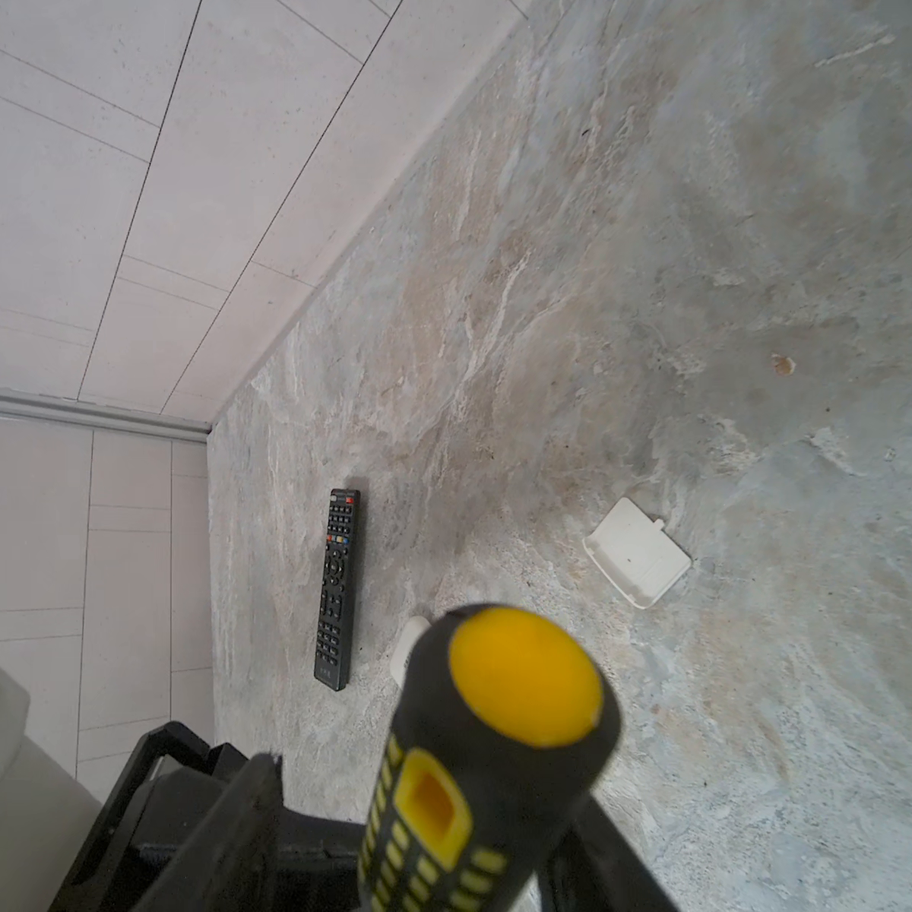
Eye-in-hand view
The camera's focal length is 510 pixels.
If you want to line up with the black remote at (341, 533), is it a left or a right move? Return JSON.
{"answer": "left"}

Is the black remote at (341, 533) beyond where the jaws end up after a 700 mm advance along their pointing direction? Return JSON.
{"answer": false}

